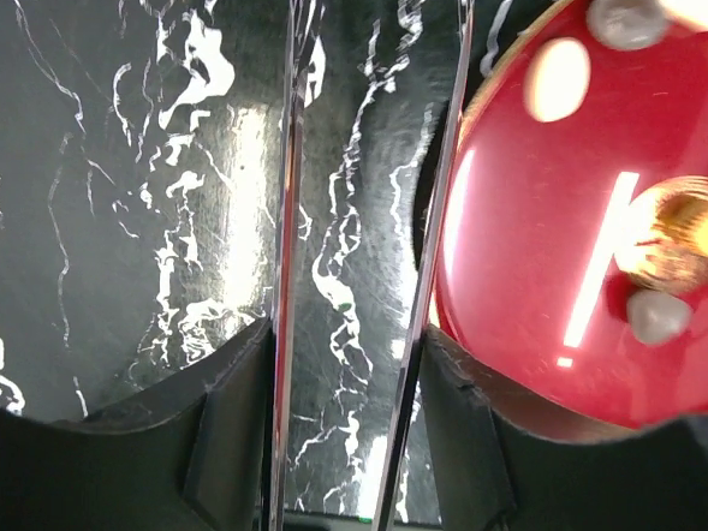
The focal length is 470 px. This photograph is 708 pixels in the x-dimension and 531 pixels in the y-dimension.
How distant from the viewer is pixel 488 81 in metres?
0.217

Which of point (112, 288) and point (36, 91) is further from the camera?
point (112, 288)

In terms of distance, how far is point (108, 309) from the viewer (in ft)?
0.933

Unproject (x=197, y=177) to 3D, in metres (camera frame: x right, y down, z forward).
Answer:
(-0.086, -0.049, 0.259)

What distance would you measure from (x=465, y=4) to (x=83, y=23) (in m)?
0.191

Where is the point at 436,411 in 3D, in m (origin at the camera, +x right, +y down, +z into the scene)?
(0.020, 0.036, 0.114)

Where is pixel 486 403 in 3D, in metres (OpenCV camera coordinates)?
(0.023, 0.024, 0.082)

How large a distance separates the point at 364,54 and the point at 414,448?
0.250 meters

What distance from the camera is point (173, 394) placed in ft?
0.274

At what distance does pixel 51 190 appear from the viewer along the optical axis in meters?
0.260

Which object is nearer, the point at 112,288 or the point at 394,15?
the point at 394,15

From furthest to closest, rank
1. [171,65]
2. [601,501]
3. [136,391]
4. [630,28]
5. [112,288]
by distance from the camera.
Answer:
[136,391] > [112,288] > [171,65] > [630,28] > [601,501]

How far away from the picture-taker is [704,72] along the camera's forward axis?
0.784ft

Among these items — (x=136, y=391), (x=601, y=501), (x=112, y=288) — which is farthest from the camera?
(x=136, y=391)

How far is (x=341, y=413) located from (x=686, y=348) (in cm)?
22.3

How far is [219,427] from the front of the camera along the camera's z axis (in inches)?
3.28

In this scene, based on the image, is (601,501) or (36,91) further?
(36,91)

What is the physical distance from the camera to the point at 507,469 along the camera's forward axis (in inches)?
2.49

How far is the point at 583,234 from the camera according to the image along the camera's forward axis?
267 mm

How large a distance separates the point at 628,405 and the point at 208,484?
311mm

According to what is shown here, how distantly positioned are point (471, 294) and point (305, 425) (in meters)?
0.141

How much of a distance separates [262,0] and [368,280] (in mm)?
158

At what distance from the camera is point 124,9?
9.11 inches
